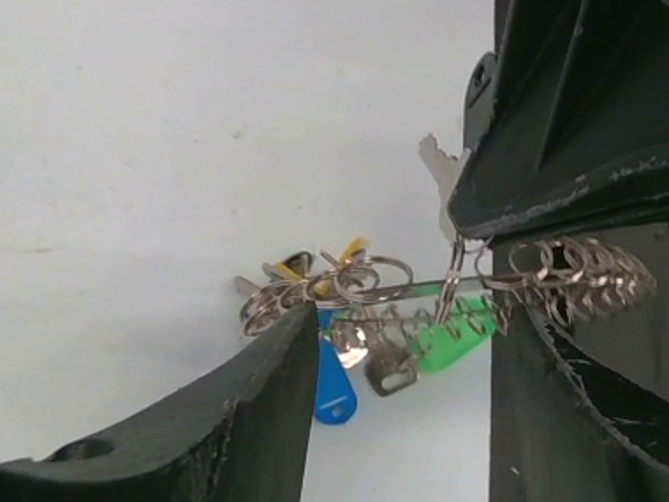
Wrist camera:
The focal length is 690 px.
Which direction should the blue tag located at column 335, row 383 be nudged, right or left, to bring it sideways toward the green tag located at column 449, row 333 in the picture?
right

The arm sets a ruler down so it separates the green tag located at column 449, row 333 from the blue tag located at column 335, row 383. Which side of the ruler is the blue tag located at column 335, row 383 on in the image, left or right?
left

